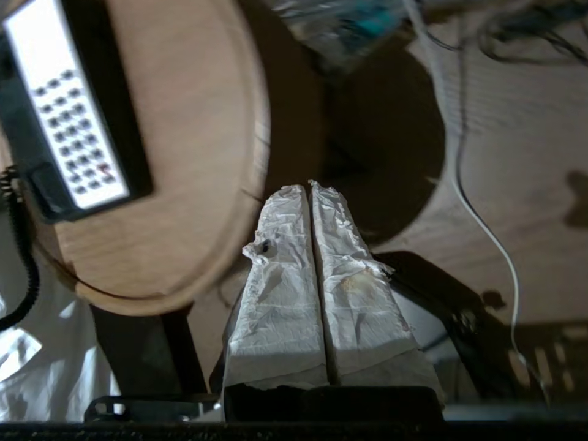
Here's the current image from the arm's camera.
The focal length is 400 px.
Tell me the distance between the surface at (30, 27) and the surface at (387, 160). Use inches. Leave out the unit. Answer: 28.4
How far into the scene is the surface at (162, 361), counting from the camera in inches? Leave out the unit. Answer: 41.0
Of the surface at (387, 160) and the surface at (166, 229), which is a longer way from the camera? Answer: surface at (387, 160)
From this vantage point, how far off is the surface at (438, 217) in inches? Leave out the unit. Answer: 34.8
Camera distance of the surface at (500, 189) in inches? Leave out the unit. Answer: 32.4
How far do you reckon the surface at (508, 135) is from the surface at (166, 229) in inches? Leave out the unit. Answer: 27.6
Depth reading at the surface at (508, 135) in inches? Leave out the unit. Answer: 31.2
From where this photo was taken, how far away is the surface at (30, 27) in inches? Leave out the unit. Answer: 13.8
